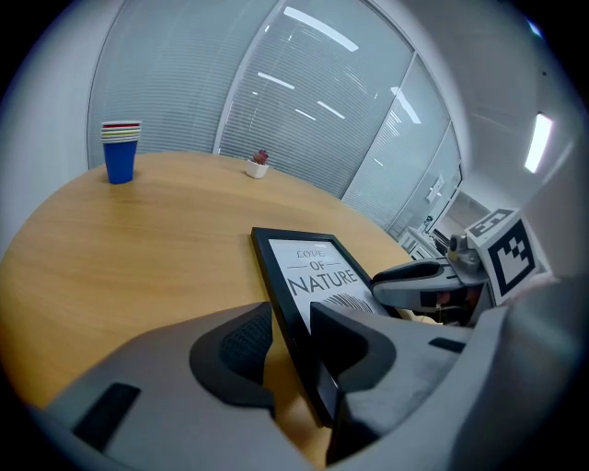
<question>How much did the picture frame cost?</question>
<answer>Can't tell from the photo.</answer>
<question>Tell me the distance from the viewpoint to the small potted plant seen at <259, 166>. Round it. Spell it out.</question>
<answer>Thirty-eight centimetres.</answer>
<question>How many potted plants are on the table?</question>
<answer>One.</answer>
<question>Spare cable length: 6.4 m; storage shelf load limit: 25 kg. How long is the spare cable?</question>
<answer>The spare cable is 6.4 m long.</answer>
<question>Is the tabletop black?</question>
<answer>No, it's light wood.</answer>
